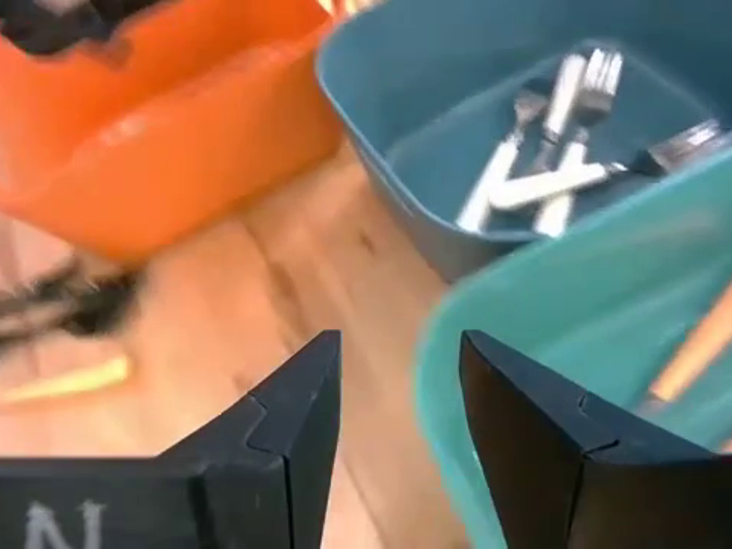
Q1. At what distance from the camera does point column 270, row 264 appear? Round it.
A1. roughly 15 in

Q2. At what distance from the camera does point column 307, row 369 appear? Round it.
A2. roughly 3 in

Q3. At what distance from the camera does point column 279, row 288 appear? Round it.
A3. roughly 14 in

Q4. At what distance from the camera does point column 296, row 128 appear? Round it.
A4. roughly 14 in

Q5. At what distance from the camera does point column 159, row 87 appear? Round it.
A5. roughly 18 in

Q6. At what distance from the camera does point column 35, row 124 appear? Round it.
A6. roughly 16 in

